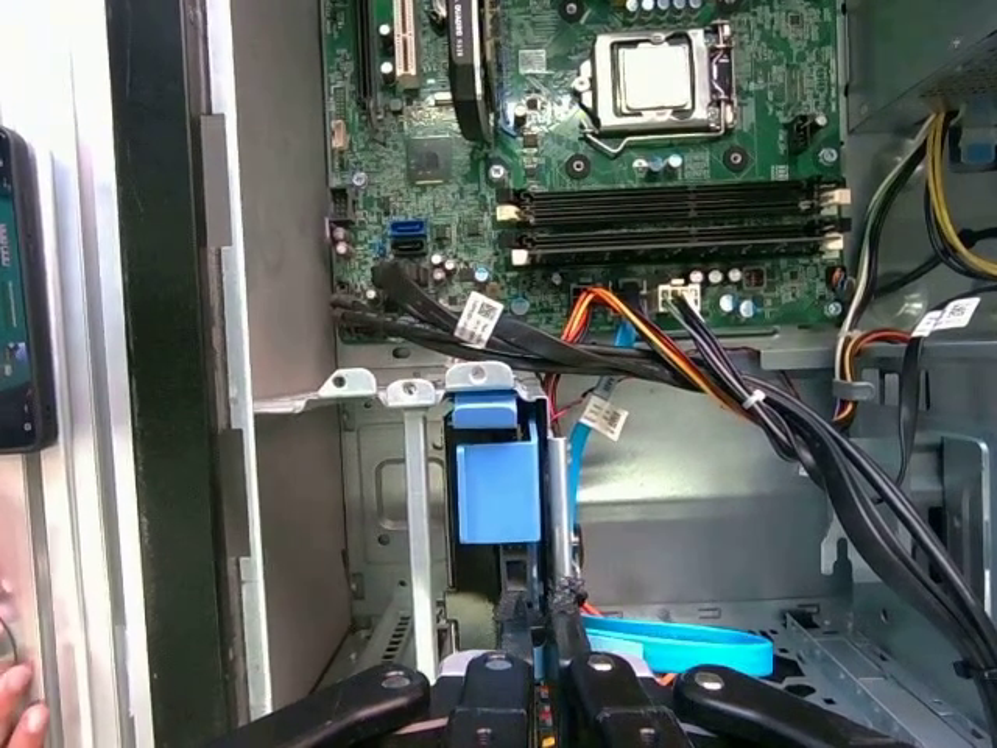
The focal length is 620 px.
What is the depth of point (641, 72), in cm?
28.8
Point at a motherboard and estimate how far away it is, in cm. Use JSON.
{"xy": [535, 151], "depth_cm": 29.4}
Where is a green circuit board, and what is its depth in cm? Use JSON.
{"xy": [402, 162], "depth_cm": 29.6}
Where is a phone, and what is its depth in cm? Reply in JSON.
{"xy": [28, 429], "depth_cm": 31.5}
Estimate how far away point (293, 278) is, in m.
0.241
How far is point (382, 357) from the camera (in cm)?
30.9
